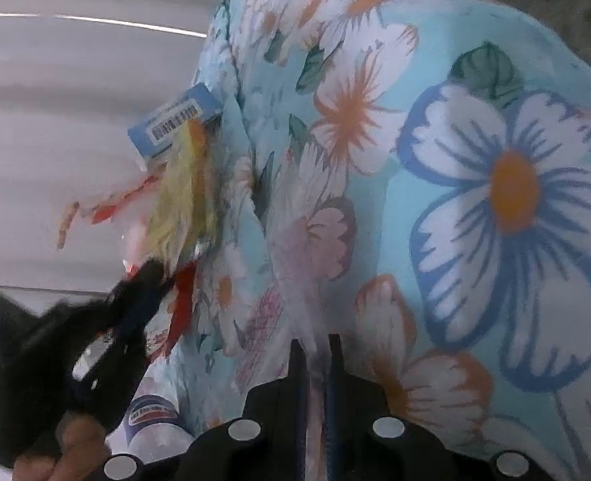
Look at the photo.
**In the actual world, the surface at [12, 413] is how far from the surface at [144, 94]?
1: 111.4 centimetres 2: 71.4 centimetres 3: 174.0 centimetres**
1

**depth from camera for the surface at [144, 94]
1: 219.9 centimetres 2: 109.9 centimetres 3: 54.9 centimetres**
2

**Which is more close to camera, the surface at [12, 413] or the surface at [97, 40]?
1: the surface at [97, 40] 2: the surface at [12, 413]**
2

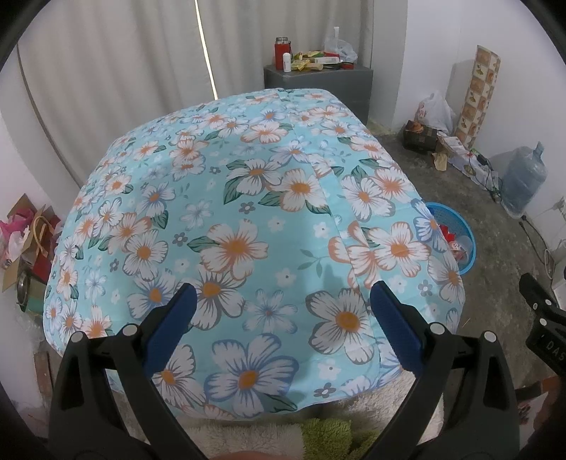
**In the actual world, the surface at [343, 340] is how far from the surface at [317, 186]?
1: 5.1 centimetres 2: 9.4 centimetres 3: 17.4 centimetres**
3

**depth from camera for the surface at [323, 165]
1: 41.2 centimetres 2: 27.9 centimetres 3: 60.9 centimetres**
2

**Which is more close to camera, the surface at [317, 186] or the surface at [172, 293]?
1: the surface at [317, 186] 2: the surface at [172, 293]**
2

